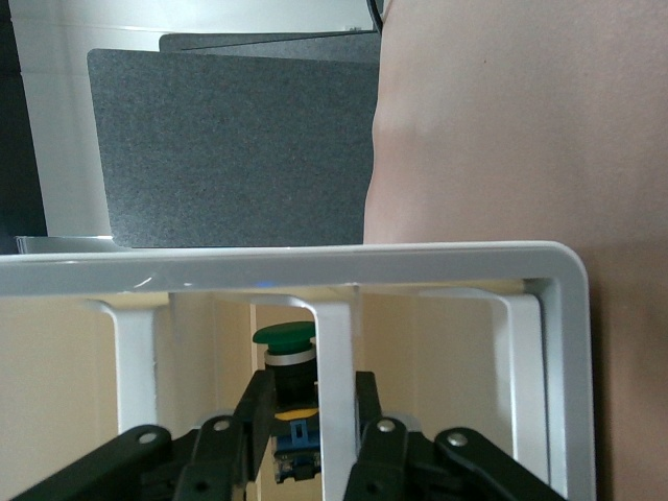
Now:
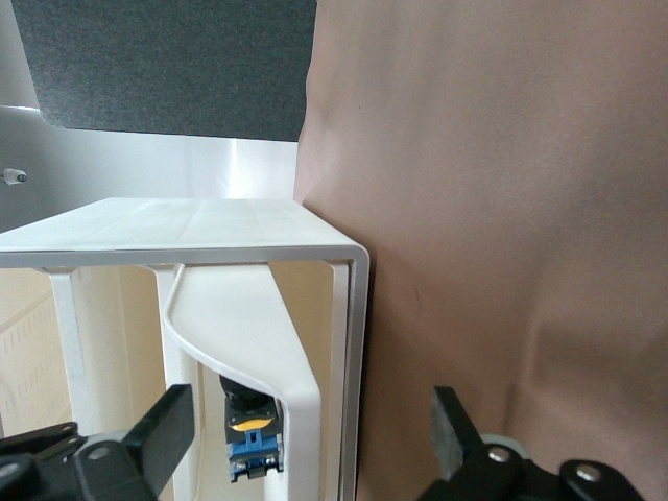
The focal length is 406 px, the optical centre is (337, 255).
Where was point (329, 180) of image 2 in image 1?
[426, 212]
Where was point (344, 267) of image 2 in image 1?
[530, 301]
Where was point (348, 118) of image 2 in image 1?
[459, 99]
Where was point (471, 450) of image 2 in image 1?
on the gripper
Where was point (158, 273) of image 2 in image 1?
[122, 322]
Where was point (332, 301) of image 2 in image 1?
[501, 385]
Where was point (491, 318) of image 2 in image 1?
out of view
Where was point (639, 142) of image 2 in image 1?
out of view
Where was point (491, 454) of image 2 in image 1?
on the gripper
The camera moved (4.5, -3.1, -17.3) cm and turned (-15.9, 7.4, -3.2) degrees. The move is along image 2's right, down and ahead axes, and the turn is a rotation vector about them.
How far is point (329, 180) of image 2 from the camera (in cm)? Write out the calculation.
Same point in image 1: (426, 212)
Lens distortion: small
Corrected for the turn = (426, 212) rotated by (15.9, -7.4, 3.2) degrees = (382, 98)
Parallax in y = 98 − 180 = -82 px
Pixels from centre = 98 − 255 = -157 px
Depth = (focal length × move down − pixels from centre × move ahead) / parallax = (406 × (-3.1) − (-157) × (-17.3)) / (-82) = (-1258.6 − 2716.1) / (-82) = -3974.7 / (-82) = 48.5 cm
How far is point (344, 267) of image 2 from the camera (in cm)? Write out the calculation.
Same point in image 1: (530, 301)
Lens distortion: small
Corrected for the turn = (530, 301) rotated by (15.9, -7.4, 3.2) degrees = (470, 197)
Parallax in x = 470 − 344 = 126 px
Pixels from centre = 470 − 337 = 133 px
Depth = (focal length × move right − pixels from centre × move ahead) / parallax = (406 × 4.5 − 133 × (-17.3)) / 126 = (1827 − (-2300.9)) / 126 = 4127.9 / 126 = 32.8 cm
